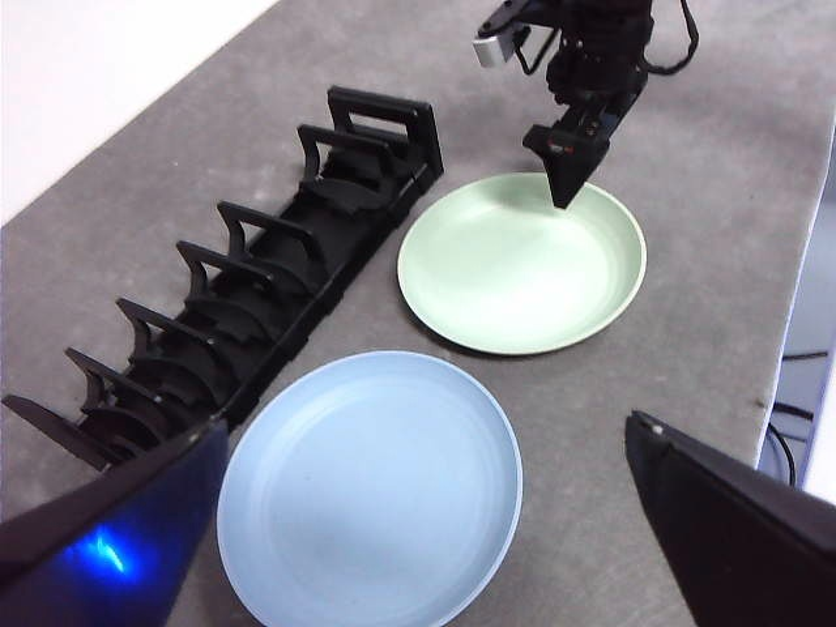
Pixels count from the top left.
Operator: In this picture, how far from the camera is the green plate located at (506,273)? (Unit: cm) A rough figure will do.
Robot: 50 centimetres
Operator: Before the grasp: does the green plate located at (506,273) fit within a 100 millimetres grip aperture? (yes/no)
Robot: no
